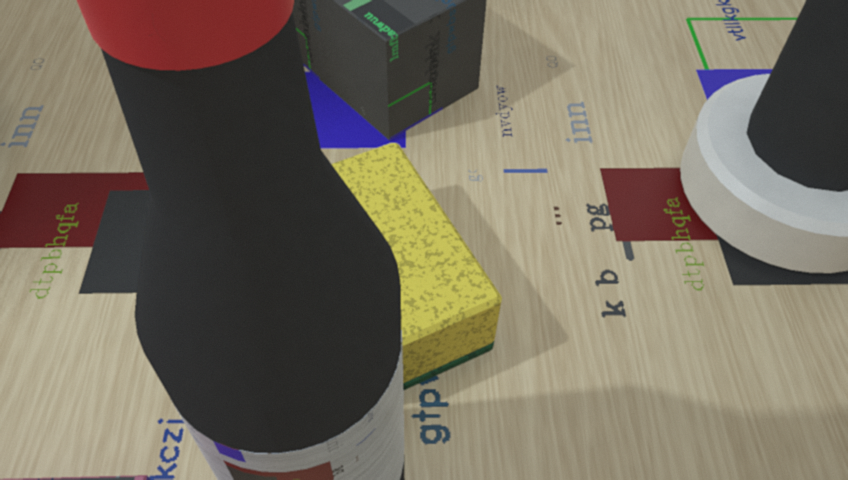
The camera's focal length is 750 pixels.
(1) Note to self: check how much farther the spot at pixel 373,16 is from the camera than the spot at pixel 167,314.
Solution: approx. 20.6 cm
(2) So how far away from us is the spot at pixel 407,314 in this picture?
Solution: approx. 28.2 cm
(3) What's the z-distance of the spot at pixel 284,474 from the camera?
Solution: approx. 18.2 cm
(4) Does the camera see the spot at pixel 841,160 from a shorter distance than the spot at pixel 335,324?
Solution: no
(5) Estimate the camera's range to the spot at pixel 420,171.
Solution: approx. 38.1 cm
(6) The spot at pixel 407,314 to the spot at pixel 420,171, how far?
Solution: approx. 11.7 cm
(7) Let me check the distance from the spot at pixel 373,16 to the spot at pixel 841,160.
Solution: approx. 21.5 cm
